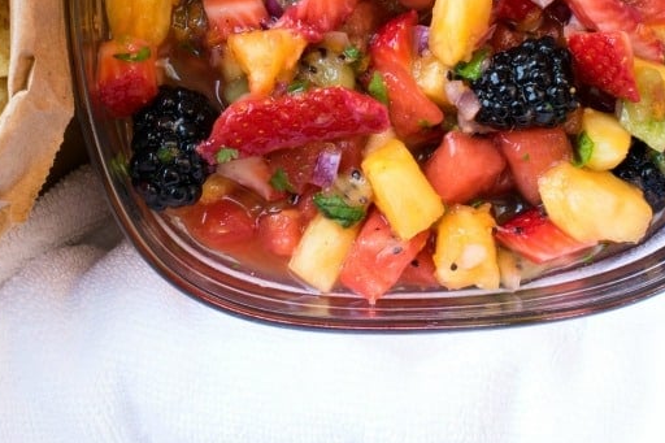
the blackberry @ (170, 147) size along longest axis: 1 inch
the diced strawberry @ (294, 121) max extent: 2 inches
